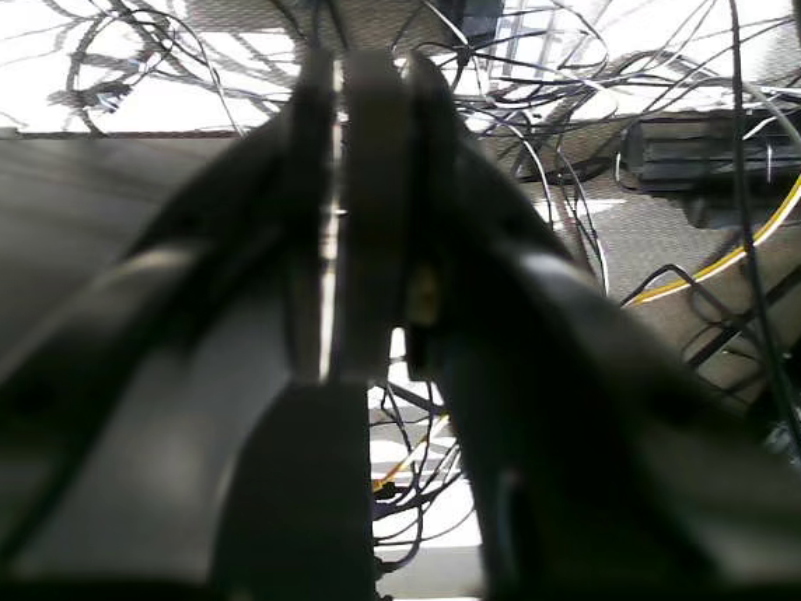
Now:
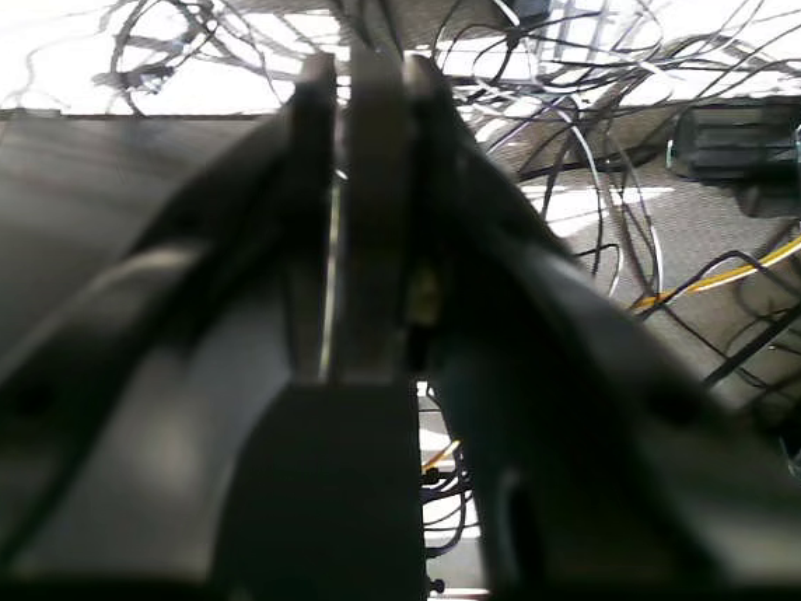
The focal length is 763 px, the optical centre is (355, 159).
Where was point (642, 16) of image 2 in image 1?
[587, 34]
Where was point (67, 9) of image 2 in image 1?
[22, 28]
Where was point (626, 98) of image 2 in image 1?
[576, 113]
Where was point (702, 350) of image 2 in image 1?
hidden
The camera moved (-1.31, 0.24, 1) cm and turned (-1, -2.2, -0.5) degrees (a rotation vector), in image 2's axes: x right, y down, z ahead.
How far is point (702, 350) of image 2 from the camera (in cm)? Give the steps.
Same point in image 1: hidden, so can't triangulate
Depth: about 106.9 cm
